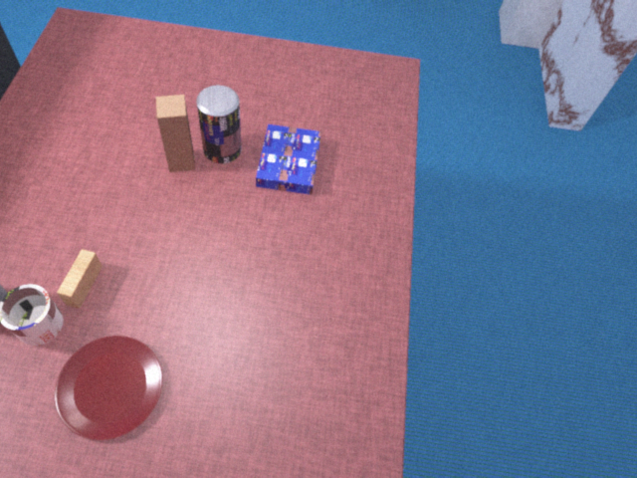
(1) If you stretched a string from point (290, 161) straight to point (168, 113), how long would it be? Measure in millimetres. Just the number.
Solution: 213
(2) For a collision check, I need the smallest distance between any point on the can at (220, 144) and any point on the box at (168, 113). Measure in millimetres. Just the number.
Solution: 17
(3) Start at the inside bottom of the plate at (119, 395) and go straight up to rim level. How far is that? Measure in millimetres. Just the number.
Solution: 7
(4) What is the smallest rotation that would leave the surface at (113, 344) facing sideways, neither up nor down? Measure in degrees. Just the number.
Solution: 71
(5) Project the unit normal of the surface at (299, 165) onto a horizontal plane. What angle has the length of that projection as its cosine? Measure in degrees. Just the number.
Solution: 90
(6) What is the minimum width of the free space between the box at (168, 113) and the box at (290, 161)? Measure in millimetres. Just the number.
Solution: 107
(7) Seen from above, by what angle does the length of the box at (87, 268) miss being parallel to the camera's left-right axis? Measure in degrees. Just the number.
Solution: 76
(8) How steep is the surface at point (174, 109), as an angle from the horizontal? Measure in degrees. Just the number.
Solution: 0
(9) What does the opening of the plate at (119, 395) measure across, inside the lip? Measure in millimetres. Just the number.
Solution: 136
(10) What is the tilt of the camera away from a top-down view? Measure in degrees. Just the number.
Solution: 32
